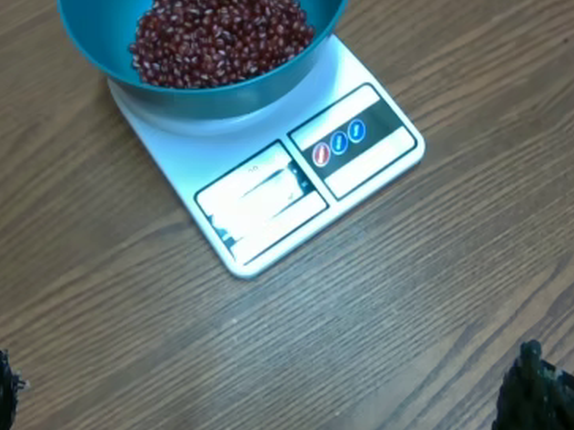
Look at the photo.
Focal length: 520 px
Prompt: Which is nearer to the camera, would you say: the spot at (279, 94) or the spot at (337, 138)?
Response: the spot at (279, 94)

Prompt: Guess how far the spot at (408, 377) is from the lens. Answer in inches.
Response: 12.0 in

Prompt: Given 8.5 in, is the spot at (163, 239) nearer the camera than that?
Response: no

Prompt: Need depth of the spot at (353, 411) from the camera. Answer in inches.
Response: 11.8 in

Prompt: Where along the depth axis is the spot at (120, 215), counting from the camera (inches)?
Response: 13.4 in

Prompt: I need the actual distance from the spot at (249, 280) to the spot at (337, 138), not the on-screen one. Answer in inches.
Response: 4.2 in

